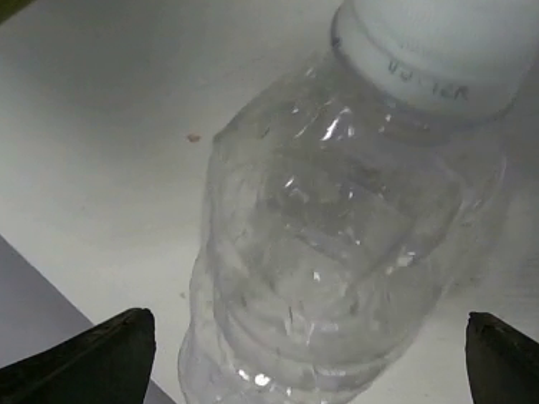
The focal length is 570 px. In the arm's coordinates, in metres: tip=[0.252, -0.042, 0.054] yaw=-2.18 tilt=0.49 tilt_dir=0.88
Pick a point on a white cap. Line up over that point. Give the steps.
White cap: pixel (450, 10)
Where the gripper would land: (307, 323)
Error right in the image ≈ 0.025 m
Error up in the image ≈ 0.087 m
Image right, in the arm's axes = (cos(yaw), sin(yaw)) = (cos(-2.18), sin(-2.18)) = (-0.572, -0.820)
Image up, in the arm's axes = (-sin(yaw), cos(yaw)) = (0.820, -0.572)
Move = error right · image right + error up · image up = 0.025 · (-0.572, -0.820) + 0.087 · (0.820, -0.572) = (0.057, -0.070) m
New position = tip + move = (0.252, -0.042) + (0.057, -0.070) = (0.309, -0.112) m
Distance to move = √(0.057² + (-0.070)²) = 0.090 m
Lined up to begin with (within 0.02 m)? 0.090 ≥ 0.02, so no
